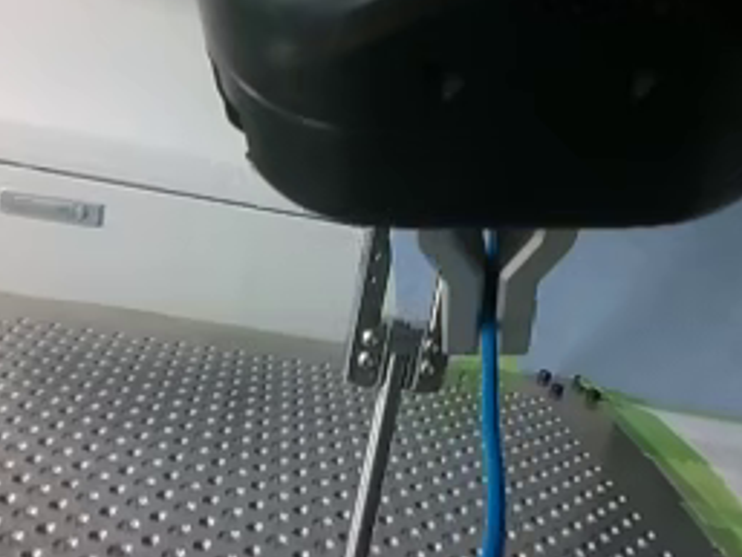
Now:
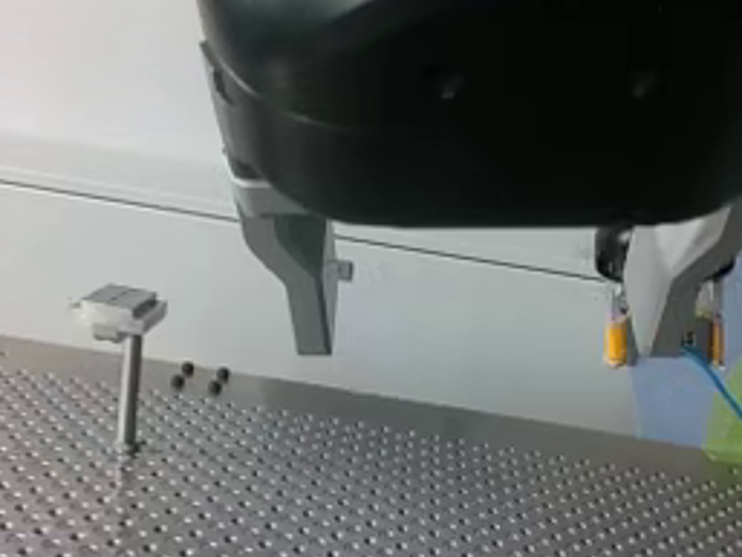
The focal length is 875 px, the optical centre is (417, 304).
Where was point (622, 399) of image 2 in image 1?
hidden
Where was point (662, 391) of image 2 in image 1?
hidden
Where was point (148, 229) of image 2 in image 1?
out of view
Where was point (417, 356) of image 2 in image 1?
[180, 312]
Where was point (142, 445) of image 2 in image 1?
out of view
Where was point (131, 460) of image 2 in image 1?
out of view
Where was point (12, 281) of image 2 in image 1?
out of view
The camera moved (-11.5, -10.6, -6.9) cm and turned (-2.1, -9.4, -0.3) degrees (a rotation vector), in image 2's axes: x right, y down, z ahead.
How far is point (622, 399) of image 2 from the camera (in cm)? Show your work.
Match in image 1: hidden, so can't triangulate
Estimated depth ≈ 124.1 cm
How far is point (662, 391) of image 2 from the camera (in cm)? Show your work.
Match in image 1: hidden, so can't triangulate
Estimated depth ≈ 98.9 cm
